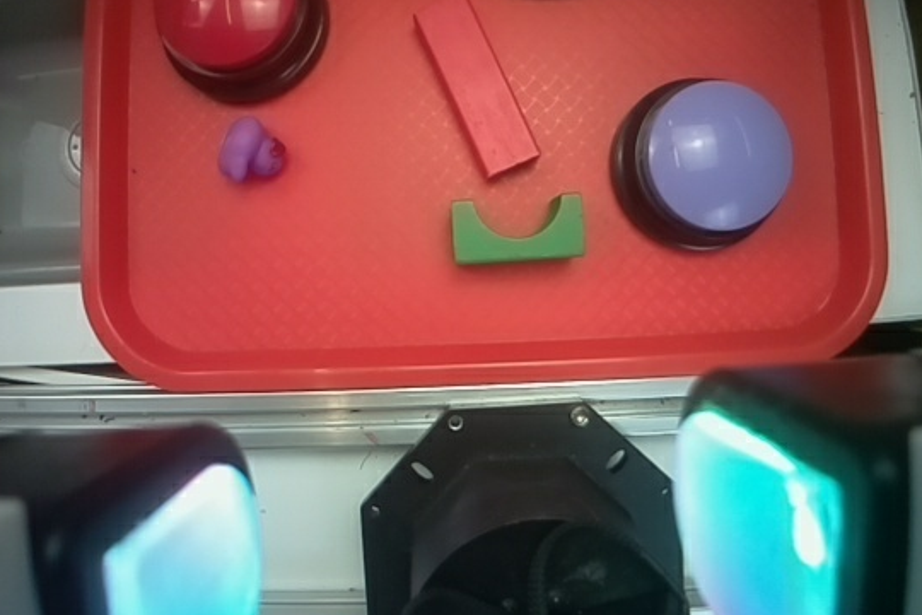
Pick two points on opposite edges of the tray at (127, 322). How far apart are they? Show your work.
True size ≈ 40.8 cm
Edges: (84, 117), (876, 117)
Apparent size = 876 − 84 = 792 px
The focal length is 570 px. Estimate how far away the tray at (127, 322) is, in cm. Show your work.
Depth = focal length × true size / apparent size = 570 × 40.8 / 792 = 29.4 cm
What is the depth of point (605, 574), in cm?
18.3
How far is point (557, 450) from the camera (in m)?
0.261
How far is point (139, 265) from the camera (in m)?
0.281
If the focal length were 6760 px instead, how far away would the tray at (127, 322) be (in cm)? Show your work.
Depth = focal length × true size / apparent size = 6760 × 40.8 / 792 = 348.2 cm
